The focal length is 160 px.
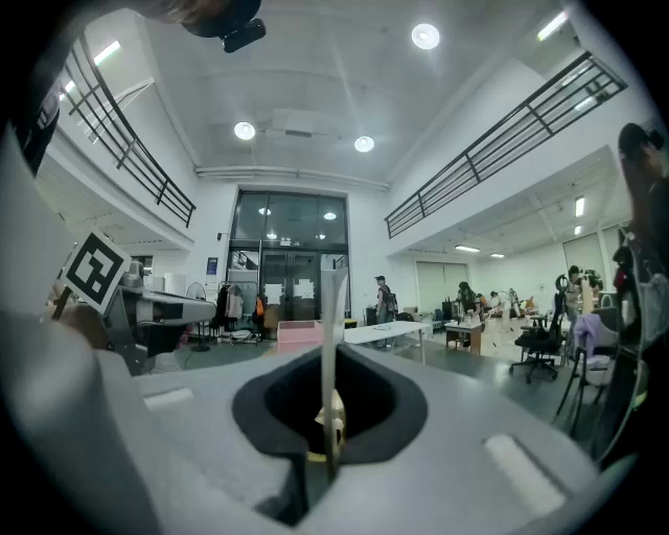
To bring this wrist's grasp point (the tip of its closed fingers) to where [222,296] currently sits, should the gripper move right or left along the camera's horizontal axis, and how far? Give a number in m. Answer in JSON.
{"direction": "left", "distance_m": 2.743}

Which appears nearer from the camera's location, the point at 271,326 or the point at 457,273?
the point at 271,326

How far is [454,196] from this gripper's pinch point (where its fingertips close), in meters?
3.732

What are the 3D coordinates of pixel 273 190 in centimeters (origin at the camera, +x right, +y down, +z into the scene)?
(-202.6, -240.1, 453.8)

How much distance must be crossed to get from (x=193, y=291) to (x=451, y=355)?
538.3cm

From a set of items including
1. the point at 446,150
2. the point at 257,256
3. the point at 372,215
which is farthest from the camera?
the point at 372,215

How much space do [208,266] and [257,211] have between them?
214.1cm

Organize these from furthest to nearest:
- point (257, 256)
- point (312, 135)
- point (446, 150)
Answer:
1. point (257, 256)
2. point (312, 135)
3. point (446, 150)

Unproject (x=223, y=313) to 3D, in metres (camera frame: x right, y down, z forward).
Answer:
(-2.732, 1.163, 3.208)

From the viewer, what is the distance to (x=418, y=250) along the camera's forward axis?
4.642 meters

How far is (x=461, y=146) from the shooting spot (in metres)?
2.209

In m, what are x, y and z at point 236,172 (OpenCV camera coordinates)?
(-2.950, -2.742, 3.773)

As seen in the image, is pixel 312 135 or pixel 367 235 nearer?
pixel 312 135

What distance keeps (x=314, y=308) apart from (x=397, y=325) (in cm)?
275.1

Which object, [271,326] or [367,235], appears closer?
[271,326]

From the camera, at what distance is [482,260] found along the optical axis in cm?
521.9

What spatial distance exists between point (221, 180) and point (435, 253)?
25.455ft

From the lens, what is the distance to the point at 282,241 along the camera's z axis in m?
4.323

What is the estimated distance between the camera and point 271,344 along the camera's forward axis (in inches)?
133.48

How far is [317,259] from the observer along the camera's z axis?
14.838ft

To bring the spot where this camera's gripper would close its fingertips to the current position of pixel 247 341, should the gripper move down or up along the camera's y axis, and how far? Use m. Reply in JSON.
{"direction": "down", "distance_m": 1.824}

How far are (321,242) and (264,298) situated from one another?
224.0 centimetres

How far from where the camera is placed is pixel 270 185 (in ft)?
14.115

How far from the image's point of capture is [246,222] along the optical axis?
4.221 metres

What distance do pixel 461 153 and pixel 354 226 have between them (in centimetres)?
331.4

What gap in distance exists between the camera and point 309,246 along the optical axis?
4.495 m

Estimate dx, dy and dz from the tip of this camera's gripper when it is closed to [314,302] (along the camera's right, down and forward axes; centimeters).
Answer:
(-62.0, 96.6, 414.2)
